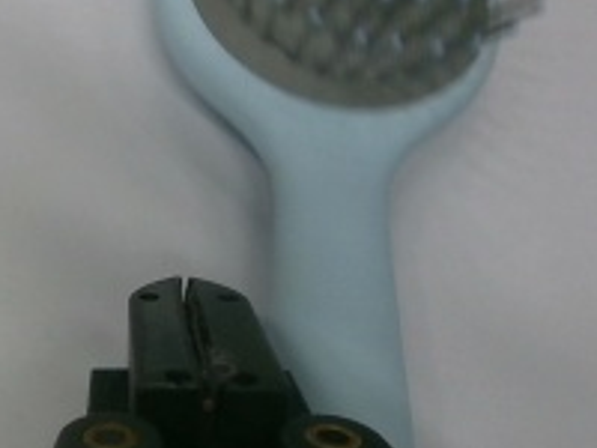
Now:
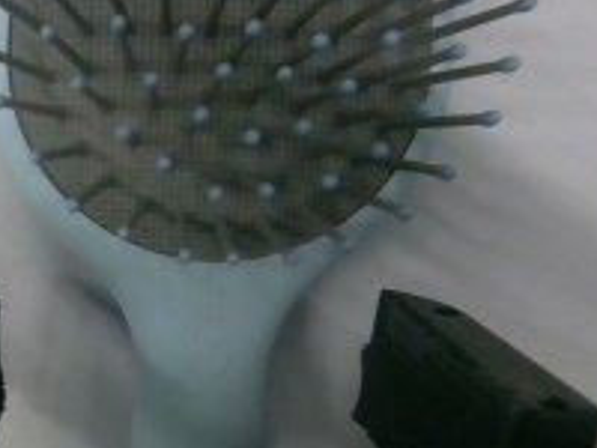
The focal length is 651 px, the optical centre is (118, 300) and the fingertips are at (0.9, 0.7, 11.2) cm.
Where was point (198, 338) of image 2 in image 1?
[332, 173]
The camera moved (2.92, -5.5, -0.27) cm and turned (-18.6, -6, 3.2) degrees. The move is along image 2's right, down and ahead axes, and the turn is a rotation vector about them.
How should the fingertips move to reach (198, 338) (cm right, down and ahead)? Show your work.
Match in image 1: (332, 173)
Lens distortion: small
Corrected for the turn = (332, 173) rotated by (18.6, 6, -3.2) degrees = (431, -100)
Disparity in y = -100 - 338 = -438 px
Pixels from centre = -100 - 300 = -400 px
Depth = (focal length * move down - pixels from centre * move ahead) / disparity = (651 * (-5.5) - (-400) * (-0.27)) / (-438) = (-3580.5 - 108) / (-438) = -3688.5 / (-438) = 8.4 cm
Right of the camera = (x - centre x) * depth / focal length = (198 - 118) * 8.4 / 651 = 1.0 cm
Down from the camera = (y - centre y) * depth / focal length = (338 - 300) * 8.4 / 651 = 0.5 cm
From the fingertips = (right, down, depth) - fingertips = (1.0, 0.5, 8.4) - (0.9, 0.7, 11.2) = (0.1, -0.2, -2.8) cm
Between the fingers? maybe
